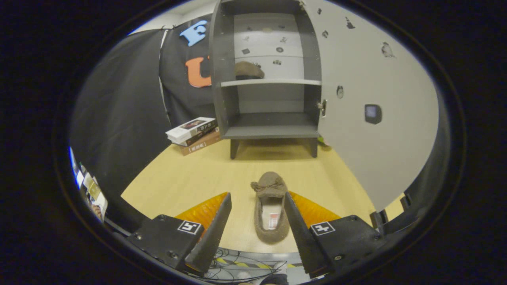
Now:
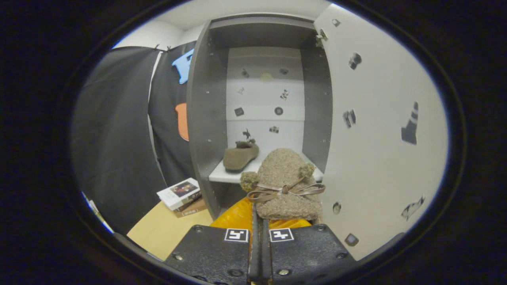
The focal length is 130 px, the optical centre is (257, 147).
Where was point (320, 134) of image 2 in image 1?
[314, 58]
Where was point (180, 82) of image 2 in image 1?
[189, 45]
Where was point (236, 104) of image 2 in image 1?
[243, 47]
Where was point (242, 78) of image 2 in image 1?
[246, 31]
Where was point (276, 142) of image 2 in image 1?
[280, 70]
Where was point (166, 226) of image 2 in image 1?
[171, 164]
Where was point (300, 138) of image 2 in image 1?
[300, 71]
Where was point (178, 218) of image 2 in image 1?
[184, 156]
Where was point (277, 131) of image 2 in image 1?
[280, 63]
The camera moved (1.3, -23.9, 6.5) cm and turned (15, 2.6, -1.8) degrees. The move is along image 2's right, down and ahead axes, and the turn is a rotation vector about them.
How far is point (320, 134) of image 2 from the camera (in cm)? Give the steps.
Same point in image 1: (314, 58)
Lens distortion: too large to triangulate
Depth ~ 38.8 cm
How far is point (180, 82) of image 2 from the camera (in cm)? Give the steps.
Same point in image 1: (189, 45)
Lens distortion: too large to triangulate
Depth ~ 73.6 cm
